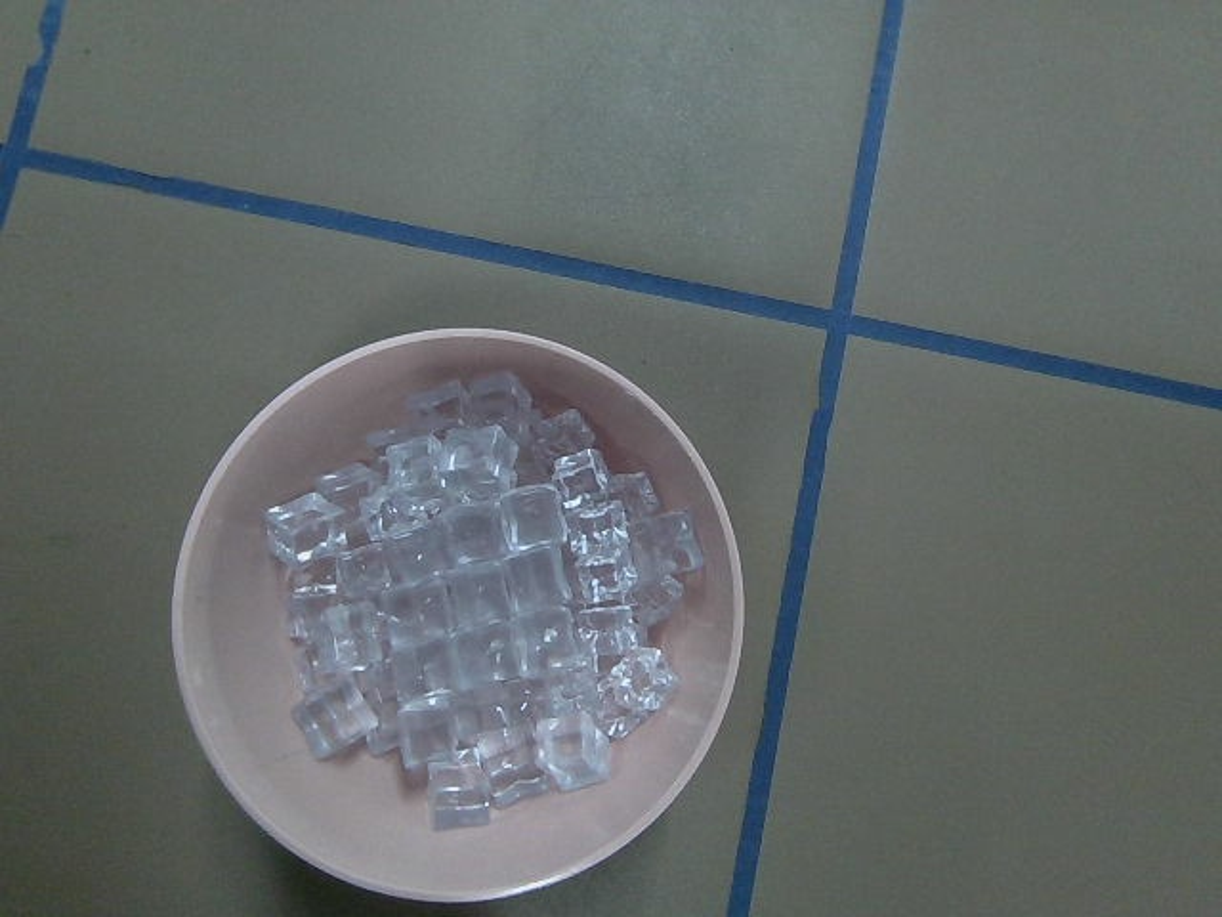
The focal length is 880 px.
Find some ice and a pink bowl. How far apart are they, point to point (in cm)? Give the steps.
Ice: at (575, 749), depth ≈ 35.7 cm
Pink bowl: at (350, 816), depth ≈ 33.8 cm
Difference in the image plane ≈ 8.8 cm
Depth difference = 35.7 - 33.8 = 1.9 cm
Distance = √(difference in the image plane² + depth difference²) = √(8.8² + 1.9²) = 9.0 cm
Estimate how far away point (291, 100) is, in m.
0.428
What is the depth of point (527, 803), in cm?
35.8
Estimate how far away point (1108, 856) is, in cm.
41.3
